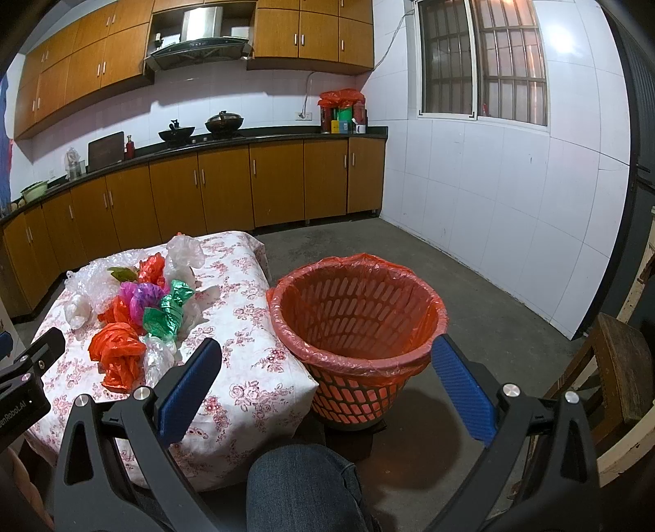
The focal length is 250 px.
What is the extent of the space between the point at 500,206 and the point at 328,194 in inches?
52.80

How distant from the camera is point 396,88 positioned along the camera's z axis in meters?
1.672

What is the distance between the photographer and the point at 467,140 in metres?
1.280

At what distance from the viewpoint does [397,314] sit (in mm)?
500

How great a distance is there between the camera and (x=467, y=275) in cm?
143.9

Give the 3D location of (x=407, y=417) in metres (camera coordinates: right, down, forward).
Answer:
(0.255, 0.480, 0.669)

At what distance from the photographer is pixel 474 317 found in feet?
3.560

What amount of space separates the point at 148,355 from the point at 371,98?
8.379ft

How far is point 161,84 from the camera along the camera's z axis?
4.719ft

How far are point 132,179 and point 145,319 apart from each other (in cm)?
170.1

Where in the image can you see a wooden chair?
(614, 368)

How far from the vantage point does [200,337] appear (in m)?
0.317

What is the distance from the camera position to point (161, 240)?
1.619 meters

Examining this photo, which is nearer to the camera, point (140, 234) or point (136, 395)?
point (136, 395)

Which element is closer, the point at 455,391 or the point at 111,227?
the point at 455,391

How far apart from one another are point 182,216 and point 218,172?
0.421m

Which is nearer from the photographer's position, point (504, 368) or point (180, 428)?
point (180, 428)

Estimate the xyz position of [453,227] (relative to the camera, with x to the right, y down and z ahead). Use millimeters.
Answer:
(874, -269, 1581)

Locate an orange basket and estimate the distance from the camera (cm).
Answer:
[354, 323], 56.0 cm
